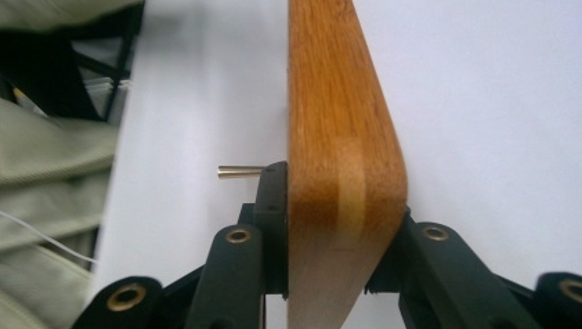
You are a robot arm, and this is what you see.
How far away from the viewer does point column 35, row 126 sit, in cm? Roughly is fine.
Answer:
24cm
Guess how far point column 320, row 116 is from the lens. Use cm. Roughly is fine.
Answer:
6cm
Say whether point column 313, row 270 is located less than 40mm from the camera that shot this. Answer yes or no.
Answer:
No
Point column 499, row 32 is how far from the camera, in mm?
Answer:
285mm
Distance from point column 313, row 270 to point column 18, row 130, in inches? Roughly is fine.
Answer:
11in
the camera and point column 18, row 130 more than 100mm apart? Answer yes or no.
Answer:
Yes
